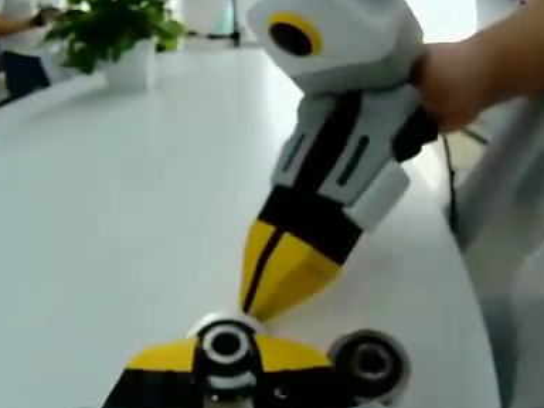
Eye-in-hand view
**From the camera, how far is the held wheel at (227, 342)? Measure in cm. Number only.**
12

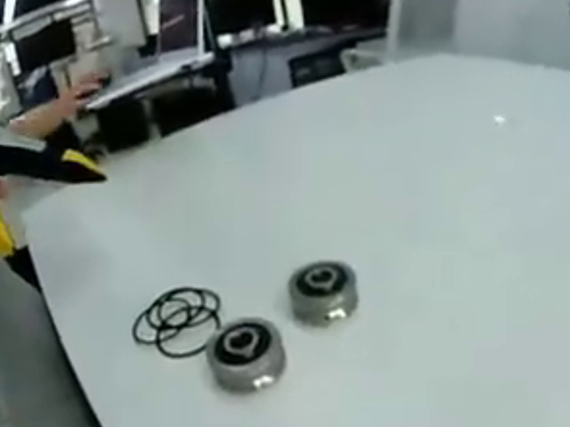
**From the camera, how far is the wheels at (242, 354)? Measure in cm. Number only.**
20

